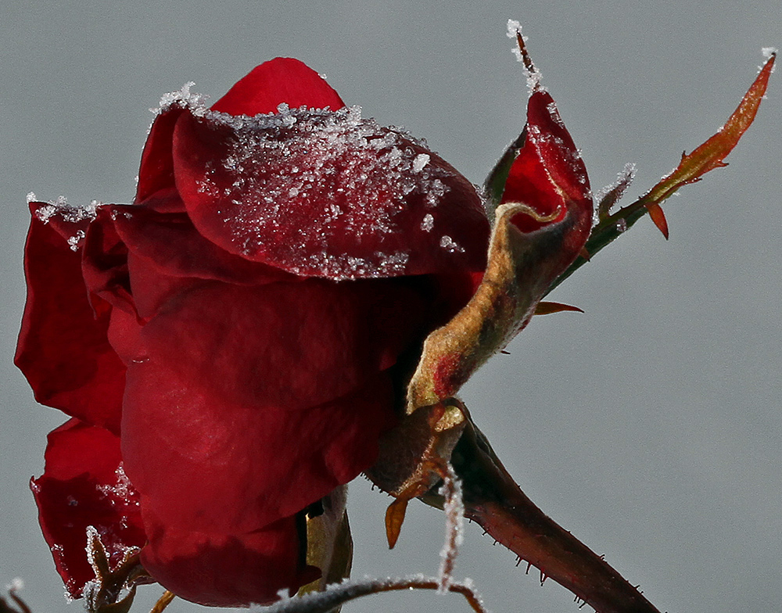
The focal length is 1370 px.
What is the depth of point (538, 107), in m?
0.146
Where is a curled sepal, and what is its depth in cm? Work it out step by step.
Pixel: (680, 173)
Endpoints: (551, 288), (774, 61)
Size in the image = sqrt((774 - 551)^2 + (288 - 61)^2) = 318 px
Actual size ≈ 3.6 cm
Distance from the camera = focal length * actual size / size in the image = 1370 * 3.6 / 318 = 15.5 cm
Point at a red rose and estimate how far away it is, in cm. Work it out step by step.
Pixel: (235, 328)
Endpoints: (79, 594), (356, 109)
Size in the image = sqrt((356 - 79)^2 + (594 - 109)^2) = 559 px
Actual size ≈ 5.9 cm
Distance from the camera = focal length * actual size / size in the image = 1370 * 5.9 / 559 = 14.5 cm
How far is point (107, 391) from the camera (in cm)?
16.6
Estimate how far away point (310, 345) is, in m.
0.140
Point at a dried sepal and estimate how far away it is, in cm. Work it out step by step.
Pixel: (493, 302)
Endpoints: (408, 414), (558, 210)
Size in the image = sqrt((558 - 408)^2 + (414 - 210)^2) = 253 px
Actual size ≈ 2.6 cm
Distance from the camera = focal length * actual size / size in the image = 1370 * 2.6 / 253 = 14.1 cm
